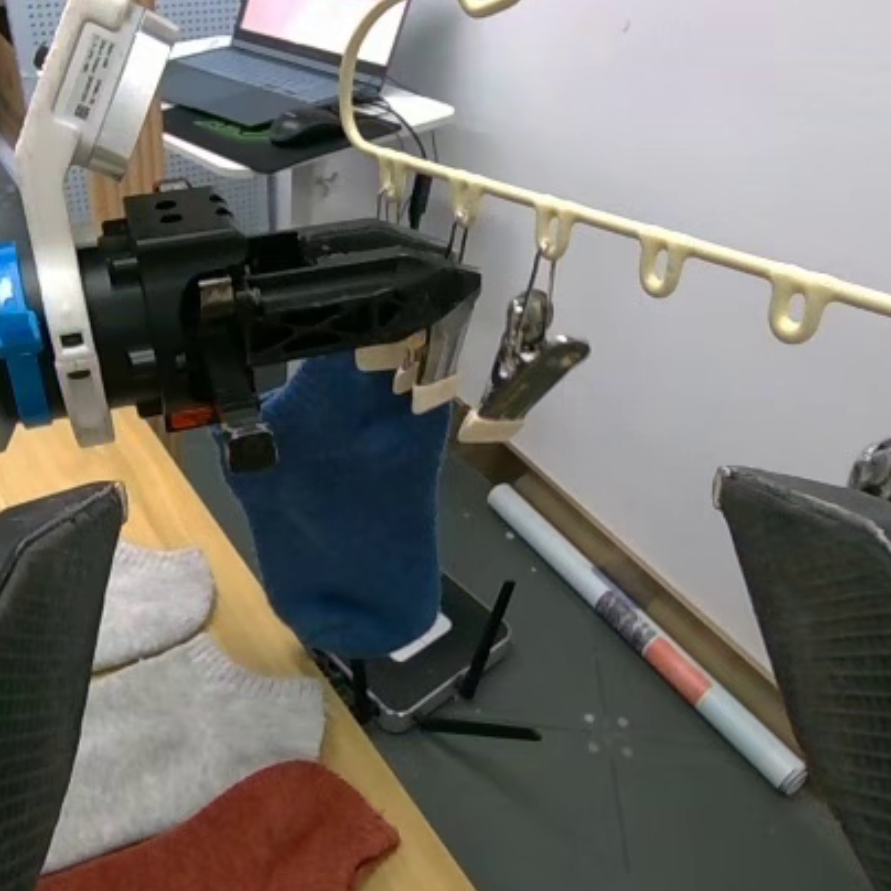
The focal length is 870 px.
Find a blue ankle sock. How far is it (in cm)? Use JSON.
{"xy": [342, 514], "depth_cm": 34.0}
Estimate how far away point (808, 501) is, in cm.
8.9
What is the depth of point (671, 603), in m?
1.201
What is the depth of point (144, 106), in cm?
20.7
